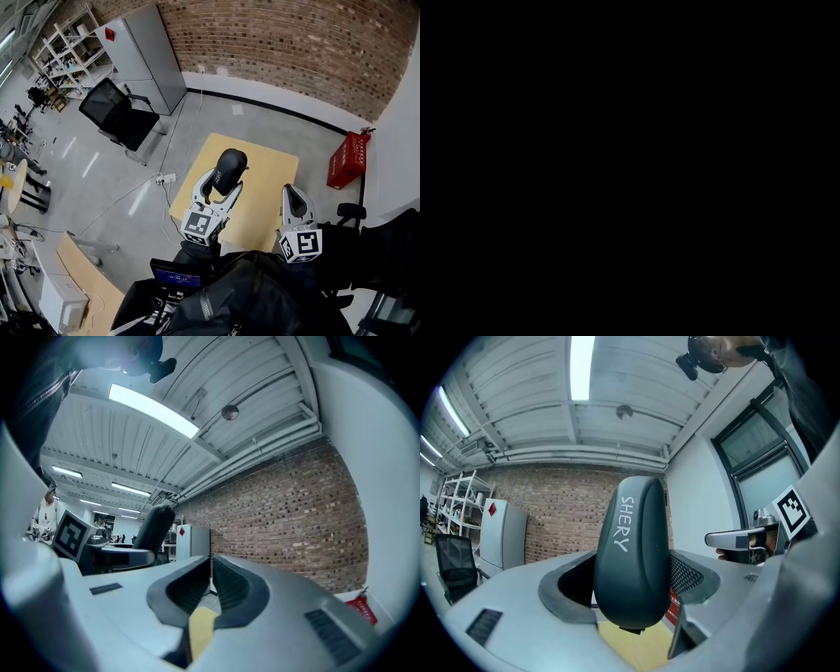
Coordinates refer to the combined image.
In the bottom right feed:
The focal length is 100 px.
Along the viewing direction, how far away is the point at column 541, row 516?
Somewhere near 50.7 in.
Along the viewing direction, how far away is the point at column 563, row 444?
Somewhere near 50.7 in.
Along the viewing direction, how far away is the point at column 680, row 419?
Somewhere near 49.0 in.
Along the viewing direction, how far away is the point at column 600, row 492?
Somewhere near 66.3 in.
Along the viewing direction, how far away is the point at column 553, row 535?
Somewhere near 50.0 in.
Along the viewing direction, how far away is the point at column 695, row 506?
Somewhere near 53.0 in.
